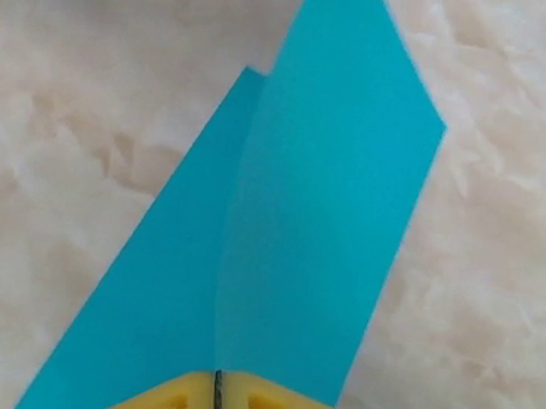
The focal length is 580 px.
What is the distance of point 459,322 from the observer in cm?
25.4

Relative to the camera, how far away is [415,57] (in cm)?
30.3

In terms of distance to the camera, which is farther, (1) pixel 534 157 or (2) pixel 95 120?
(1) pixel 534 157

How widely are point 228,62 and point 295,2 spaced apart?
0.055 meters

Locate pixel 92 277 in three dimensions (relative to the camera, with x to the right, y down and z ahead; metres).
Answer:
(-0.066, 0.027, 0.209)

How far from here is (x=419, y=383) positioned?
0.238 metres

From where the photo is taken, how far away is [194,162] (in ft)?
0.784

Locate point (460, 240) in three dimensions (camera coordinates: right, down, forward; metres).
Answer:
(0.083, 0.016, 0.270)

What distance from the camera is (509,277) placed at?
271mm

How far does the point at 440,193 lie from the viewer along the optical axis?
27.6 centimetres

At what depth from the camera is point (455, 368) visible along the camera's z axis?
24.6 cm

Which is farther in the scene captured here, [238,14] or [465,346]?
[238,14]

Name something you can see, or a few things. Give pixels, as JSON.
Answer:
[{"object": "sheet", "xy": [320, 193]}]

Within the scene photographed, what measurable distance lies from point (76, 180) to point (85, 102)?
0.035 m

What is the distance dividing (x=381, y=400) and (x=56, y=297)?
128mm

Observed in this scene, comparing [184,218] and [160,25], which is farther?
[160,25]

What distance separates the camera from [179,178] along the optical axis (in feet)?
0.769

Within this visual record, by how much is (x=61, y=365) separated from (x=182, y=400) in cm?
13.1
